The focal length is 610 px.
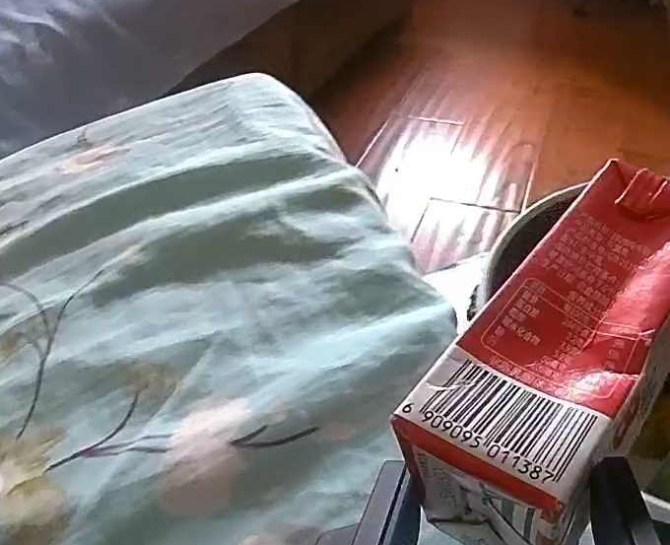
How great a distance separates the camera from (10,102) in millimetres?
536

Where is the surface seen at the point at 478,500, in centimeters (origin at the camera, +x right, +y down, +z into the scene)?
(2.3, 3.8, 9.5)

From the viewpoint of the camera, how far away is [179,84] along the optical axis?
80.2 cm

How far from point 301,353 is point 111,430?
0.069 m

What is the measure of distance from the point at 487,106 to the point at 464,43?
0.403m

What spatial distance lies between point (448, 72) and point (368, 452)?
1.461m

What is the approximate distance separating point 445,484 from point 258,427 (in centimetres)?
8.8

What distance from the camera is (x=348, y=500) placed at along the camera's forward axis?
0.158 m

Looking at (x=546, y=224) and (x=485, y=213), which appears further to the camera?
(x=485, y=213)

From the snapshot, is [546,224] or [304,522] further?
[546,224]

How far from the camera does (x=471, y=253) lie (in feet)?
3.149

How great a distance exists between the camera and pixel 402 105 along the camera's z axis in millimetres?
1355

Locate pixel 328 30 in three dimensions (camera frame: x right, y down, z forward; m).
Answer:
(-0.038, -0.525, 1.260)

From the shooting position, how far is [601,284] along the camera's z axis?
10.6 cm

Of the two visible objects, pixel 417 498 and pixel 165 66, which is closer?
pixel 417 498

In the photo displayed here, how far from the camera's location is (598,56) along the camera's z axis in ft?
5.089

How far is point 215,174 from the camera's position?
27.8cm
